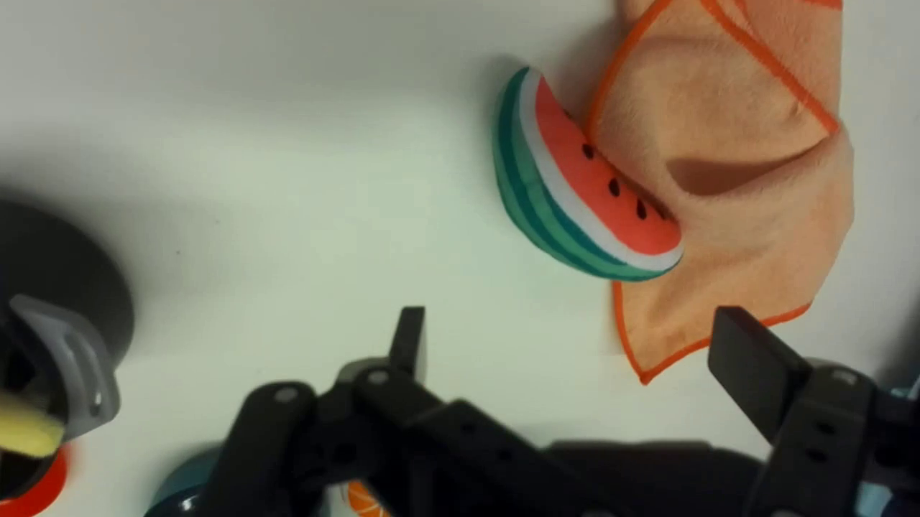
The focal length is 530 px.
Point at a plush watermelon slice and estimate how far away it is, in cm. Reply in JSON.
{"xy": [600, 189], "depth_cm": 23.8}
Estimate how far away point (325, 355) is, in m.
0.32
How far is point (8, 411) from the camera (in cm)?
18.8
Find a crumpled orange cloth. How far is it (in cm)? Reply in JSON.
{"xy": [733, 243], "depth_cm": 28.5}
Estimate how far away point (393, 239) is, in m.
0.29
